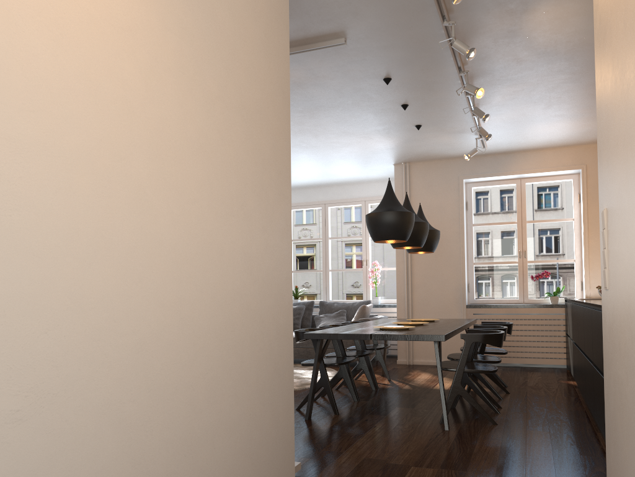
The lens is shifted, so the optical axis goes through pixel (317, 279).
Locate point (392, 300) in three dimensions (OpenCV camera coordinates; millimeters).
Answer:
(1175, 332, 8625)

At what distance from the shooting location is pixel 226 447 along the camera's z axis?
2.06 m

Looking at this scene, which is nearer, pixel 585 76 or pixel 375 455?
pixel 375 455

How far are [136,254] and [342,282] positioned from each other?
63.9 m

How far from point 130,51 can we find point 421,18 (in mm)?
2586

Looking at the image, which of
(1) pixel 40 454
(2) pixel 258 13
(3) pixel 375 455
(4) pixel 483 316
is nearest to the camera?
(1) pixel 40 454

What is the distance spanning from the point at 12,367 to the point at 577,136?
6.71 metres

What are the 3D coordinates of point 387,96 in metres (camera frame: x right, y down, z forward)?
(0.65, -1.68, 5.05)

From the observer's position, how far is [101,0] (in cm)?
150

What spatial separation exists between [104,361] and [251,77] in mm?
1393

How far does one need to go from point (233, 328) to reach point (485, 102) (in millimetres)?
4124

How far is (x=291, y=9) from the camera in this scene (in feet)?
11.5

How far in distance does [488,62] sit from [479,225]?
11.2 ft

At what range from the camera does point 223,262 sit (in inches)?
81.6

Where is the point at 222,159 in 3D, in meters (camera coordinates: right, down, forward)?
(-0.36, -0.46, 2.09)

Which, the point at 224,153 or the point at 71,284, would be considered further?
the point at 224,153

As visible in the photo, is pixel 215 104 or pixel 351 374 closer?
pixel 215 104

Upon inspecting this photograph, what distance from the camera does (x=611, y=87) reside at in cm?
181

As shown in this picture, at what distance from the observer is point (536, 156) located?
7.02m

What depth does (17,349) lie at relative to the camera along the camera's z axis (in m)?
1.23

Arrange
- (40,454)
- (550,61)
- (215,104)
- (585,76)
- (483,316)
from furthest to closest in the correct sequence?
1. (483,316)
2. (585,76)
3. (550,61)
4. (215,104)
5. (40,454)

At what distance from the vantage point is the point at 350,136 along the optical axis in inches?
249

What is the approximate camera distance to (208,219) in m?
1.98
